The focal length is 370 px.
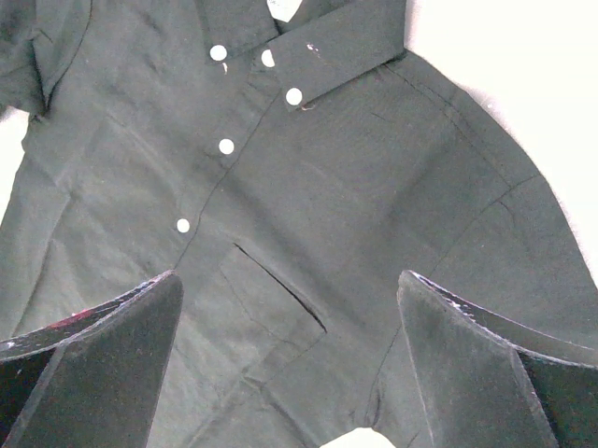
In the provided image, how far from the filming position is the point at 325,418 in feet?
1.008

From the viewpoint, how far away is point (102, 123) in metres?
0.360

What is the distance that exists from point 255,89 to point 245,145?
0.045m

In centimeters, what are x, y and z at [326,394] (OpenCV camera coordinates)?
(2.3, 13.9, 30.3)

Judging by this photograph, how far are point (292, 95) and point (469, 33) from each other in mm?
123

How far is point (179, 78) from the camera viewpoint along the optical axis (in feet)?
1.039

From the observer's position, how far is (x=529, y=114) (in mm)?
226

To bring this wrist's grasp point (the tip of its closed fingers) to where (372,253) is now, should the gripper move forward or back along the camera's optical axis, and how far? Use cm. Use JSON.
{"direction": "forward", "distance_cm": 12.3}

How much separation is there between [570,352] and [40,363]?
0.101 m

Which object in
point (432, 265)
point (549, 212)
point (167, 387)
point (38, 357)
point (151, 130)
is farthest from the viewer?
point (167, 387)

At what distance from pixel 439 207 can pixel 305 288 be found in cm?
12.0

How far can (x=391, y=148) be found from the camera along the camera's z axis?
0.256 m

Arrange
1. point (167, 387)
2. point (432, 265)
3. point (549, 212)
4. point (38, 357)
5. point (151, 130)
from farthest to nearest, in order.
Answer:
point (167, 387) → point (151, 130) → point (432, 265) → point (549, 212) → point (38, 357)

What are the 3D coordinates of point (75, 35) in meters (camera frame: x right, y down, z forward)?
(-0.220, -0.189, 0.356)

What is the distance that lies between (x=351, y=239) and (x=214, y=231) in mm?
124

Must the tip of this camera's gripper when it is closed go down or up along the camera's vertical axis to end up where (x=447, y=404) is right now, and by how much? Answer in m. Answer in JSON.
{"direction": "down", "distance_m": 0.030}

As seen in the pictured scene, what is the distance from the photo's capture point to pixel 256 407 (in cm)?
33.4

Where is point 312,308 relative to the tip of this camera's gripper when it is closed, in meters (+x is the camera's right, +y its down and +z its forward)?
(0.015, 0.046, 0.148)

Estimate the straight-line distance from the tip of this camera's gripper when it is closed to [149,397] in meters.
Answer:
0.065

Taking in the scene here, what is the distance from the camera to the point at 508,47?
0.225m

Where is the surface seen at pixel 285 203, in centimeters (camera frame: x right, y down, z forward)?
(-1.1, -1.9, 29.4)

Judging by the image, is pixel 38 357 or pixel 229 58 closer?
pixel 38 357

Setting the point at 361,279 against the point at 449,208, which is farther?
the point at 361,279

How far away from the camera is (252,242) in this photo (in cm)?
30.9

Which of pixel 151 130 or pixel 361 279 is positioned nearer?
pixel 361 279

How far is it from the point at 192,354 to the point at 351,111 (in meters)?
0.269

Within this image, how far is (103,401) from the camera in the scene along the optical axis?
0.087m
